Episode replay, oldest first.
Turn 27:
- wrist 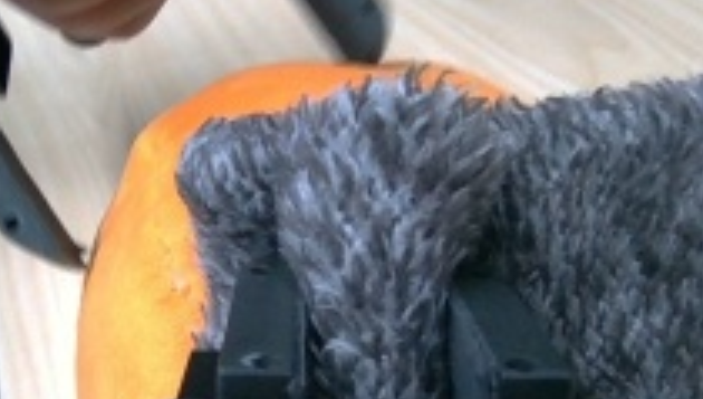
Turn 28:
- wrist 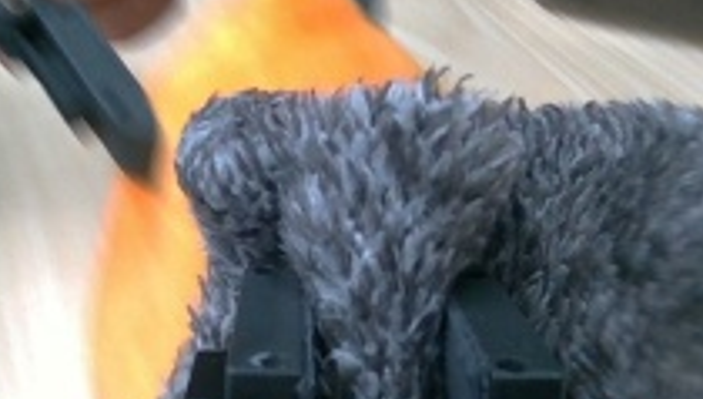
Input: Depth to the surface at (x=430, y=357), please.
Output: Depth: 3.2 in.
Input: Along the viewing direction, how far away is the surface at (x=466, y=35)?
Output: About 14.0 in.
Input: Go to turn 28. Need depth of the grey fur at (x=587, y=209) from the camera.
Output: I'd say 3.7 in.
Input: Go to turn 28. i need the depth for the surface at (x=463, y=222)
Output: The depth is 3.2 in.
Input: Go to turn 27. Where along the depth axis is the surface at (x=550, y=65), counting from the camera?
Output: Roughly 11.2 in.
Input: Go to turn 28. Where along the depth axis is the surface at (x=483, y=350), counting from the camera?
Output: 2.8 in from the camera.
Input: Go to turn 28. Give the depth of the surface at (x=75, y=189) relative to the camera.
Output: Estimated at 12.8 in.
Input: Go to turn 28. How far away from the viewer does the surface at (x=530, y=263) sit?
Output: 3.7 in or so.
